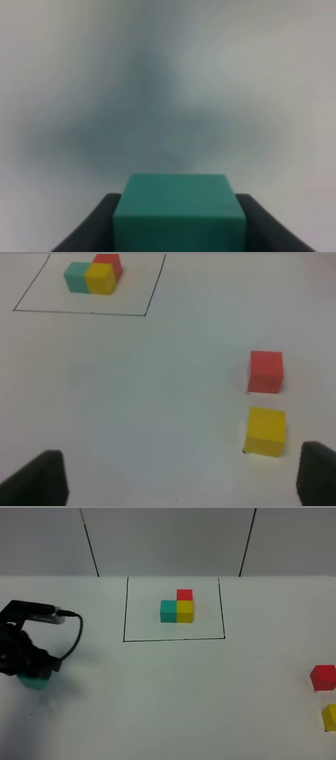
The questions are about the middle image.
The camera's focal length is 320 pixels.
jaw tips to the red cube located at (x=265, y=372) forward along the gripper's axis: 275 mm
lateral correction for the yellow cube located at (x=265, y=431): right
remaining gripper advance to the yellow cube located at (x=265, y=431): 202 mm
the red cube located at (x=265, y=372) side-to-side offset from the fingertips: 128 mm to the right
